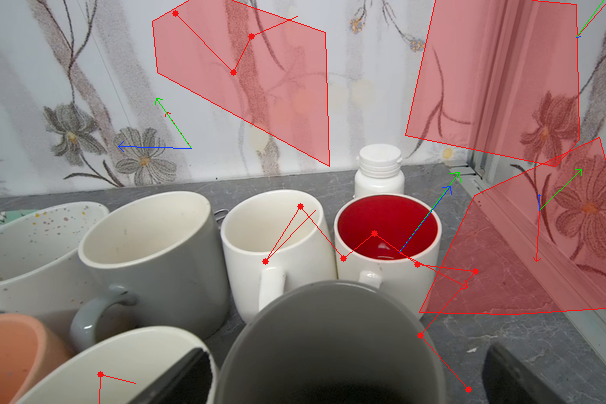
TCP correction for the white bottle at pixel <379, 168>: 3.5 centimetres to the right, then 0.2 centimetres up.
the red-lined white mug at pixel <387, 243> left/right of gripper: Right.
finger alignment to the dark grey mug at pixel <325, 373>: 0.9 centimetres to the left, then 6.6 centimetres down.
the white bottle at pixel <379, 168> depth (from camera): 25.3 centimetres.
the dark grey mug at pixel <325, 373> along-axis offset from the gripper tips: 4.0 centimetres.
